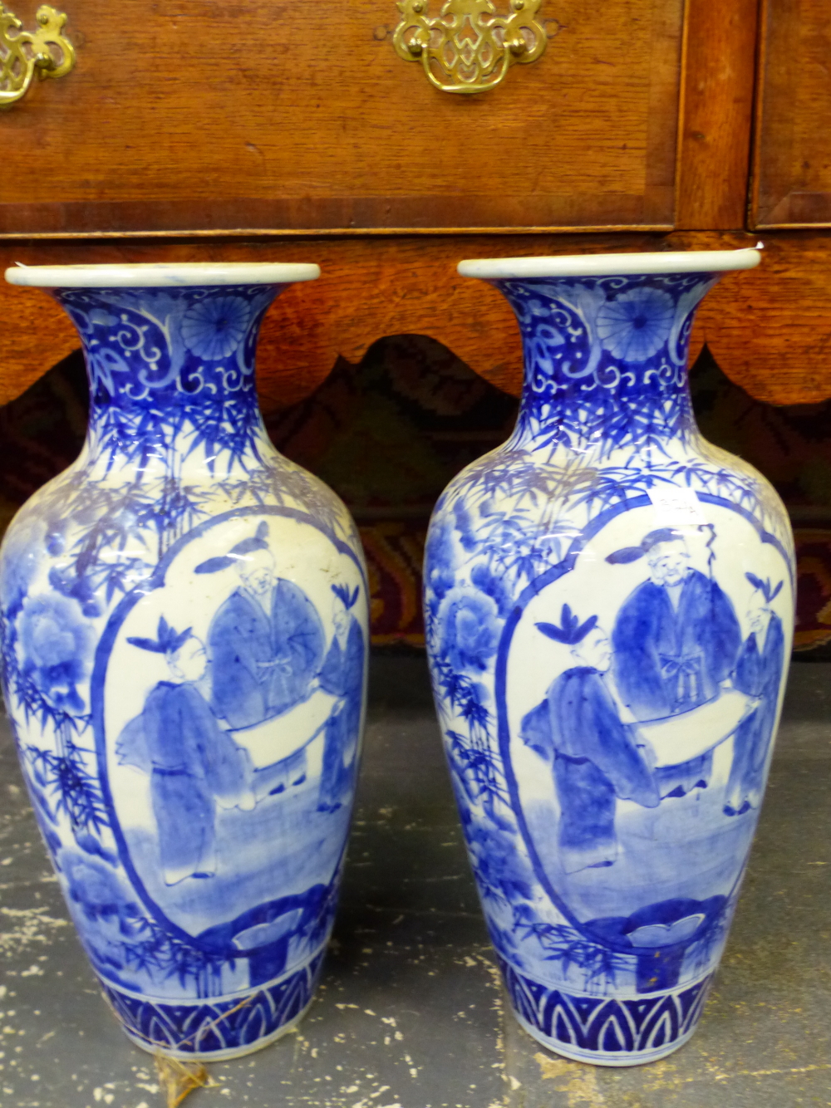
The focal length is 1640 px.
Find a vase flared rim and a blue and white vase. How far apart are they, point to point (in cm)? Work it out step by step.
Vase flared rim: pixel (610, 265), depth ~ 92.8 cm
Blue and white vase: pixel (607, 660), depth ~ 94.6 cm
Difference across the image ~ 22.5 cm
Depth difference = 94.6 - 92.8 = 1.8 cm
Distance = sqrt(difference across the image**2 + depth difference**2) = sqrt(22.5**2 + 1.8**2) = 22.6 cm
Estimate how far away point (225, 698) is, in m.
0.963
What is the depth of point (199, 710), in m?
0.962
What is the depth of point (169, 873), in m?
0.995
